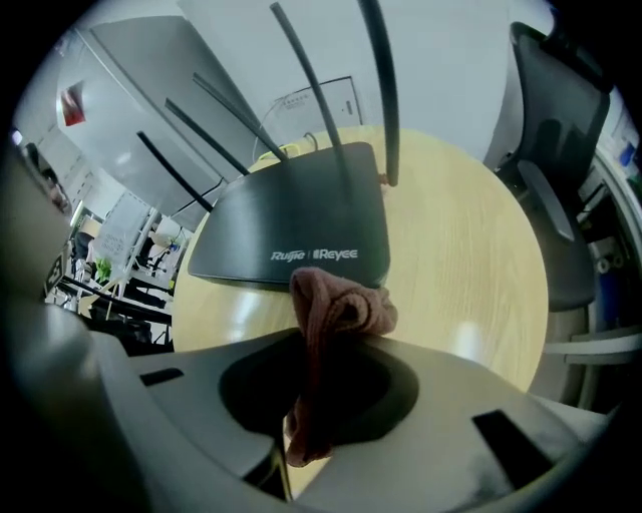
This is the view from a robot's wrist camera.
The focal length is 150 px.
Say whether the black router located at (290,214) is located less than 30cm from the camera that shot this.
Yes
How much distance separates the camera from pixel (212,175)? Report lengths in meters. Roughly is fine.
0.44
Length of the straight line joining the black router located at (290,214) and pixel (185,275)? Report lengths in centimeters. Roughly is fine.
28
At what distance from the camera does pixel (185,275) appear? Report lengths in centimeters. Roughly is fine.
24
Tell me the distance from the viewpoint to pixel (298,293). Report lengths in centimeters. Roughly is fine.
9
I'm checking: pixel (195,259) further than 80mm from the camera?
Yes
